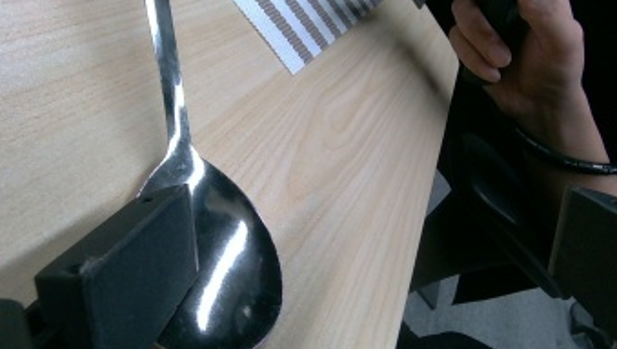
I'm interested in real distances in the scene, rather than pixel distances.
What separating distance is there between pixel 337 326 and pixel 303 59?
0.388ft

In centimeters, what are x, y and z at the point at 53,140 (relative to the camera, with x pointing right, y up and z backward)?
(-5.7, 0.8, -9.3)

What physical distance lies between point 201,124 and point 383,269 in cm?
9.2

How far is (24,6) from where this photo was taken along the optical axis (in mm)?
102

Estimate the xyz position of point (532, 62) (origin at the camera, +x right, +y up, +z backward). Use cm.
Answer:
(14.8, 7.4, -24.9)

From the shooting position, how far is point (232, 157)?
0.423 feet

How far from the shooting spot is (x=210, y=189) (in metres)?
0.105

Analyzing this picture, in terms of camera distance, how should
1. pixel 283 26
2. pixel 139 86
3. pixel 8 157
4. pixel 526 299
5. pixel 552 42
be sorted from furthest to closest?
1. pixel 526 299
2. pixel 552 42
3. pixel 283 26
4. pixel 139 86
5. pixel 8 157

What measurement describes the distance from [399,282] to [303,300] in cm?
5.8

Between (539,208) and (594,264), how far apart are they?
32.6 centimetres

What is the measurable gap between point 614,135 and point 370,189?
1.243 metres

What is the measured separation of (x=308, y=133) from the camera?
0.164m

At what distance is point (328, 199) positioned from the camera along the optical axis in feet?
0.509

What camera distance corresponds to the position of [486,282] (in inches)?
46.18

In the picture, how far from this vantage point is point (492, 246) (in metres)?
0.383

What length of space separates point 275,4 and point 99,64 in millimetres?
101

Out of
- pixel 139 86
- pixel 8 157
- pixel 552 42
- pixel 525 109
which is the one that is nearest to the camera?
pixel 8 157

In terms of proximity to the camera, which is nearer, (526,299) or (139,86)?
(139,86)

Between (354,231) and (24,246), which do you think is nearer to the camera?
(24,246)

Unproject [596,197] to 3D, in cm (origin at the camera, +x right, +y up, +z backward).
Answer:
(5.6, -0.4, -7.2)

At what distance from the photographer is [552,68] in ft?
0.794

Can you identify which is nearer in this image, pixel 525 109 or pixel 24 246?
pixel 24 246

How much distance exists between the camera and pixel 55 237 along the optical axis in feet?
0.281
